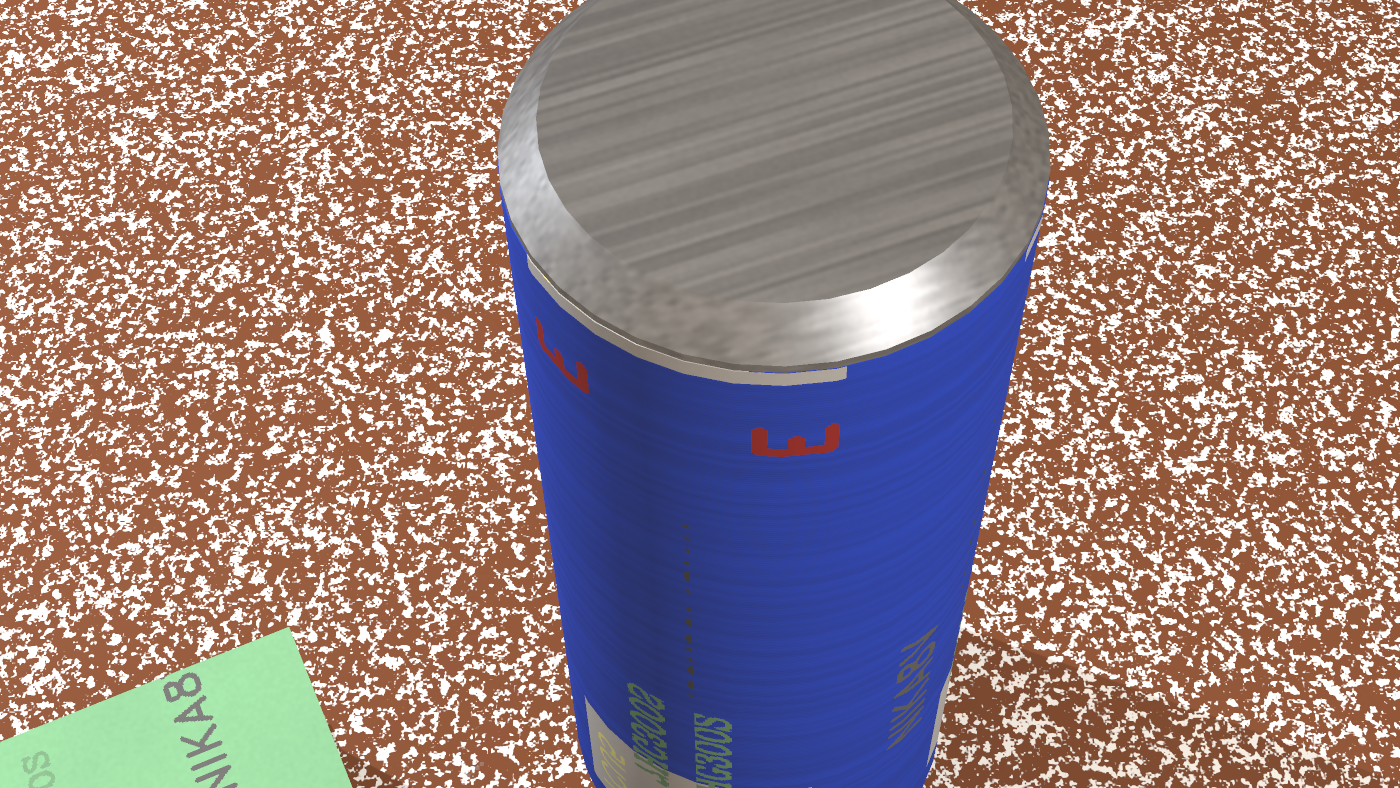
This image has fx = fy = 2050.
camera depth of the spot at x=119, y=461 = 33.1 centimetres
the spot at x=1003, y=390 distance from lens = 21.3 centimetres
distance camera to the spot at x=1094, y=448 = 33.1 centimetres
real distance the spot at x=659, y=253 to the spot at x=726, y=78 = 2.2 centimetres
